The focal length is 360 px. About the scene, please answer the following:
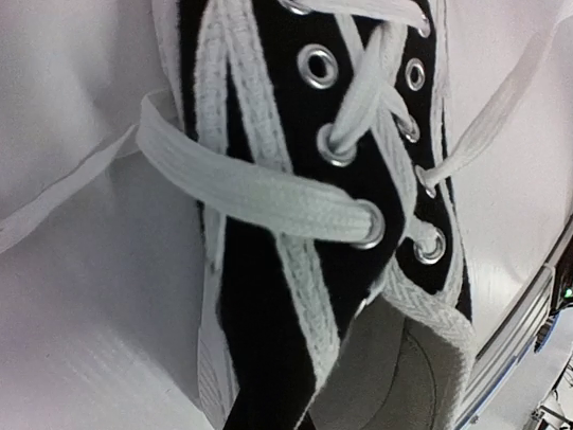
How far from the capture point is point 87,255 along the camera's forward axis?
0.101 metres

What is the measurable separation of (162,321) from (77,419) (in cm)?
5.7

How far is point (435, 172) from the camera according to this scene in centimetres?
7.9

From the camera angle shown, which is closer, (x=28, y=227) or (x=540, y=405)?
(x=28, y=227)

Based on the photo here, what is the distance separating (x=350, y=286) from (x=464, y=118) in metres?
0.168

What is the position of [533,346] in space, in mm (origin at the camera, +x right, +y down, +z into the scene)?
(318, 169, 369)

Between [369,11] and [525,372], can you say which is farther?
[525,372]

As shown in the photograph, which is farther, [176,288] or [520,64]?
[520,64]

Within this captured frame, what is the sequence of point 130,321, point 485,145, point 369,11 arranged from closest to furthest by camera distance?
point 369,11 → point 130,321 → point 485,145

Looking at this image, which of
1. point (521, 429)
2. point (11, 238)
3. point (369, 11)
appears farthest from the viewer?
point (521, 429)

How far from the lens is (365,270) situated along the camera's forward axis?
62 mm

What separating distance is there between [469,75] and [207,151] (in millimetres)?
186

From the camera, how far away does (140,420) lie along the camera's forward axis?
124mm

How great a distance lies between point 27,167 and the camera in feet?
0.280

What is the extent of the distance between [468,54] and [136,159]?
18.5 centimetres

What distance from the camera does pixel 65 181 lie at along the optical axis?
0.093 m

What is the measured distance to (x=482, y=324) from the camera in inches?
10.67

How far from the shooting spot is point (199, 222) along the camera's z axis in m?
0.118

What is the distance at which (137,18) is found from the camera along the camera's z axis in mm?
91

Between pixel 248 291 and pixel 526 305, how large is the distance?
366 mm

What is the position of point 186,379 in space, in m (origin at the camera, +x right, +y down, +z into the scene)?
(-0.039, 0.066, 0.131)

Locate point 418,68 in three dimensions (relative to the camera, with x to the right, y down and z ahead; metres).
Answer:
(0.031, -0.034, 0.075)

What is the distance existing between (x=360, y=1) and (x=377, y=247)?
4.7 centimetres
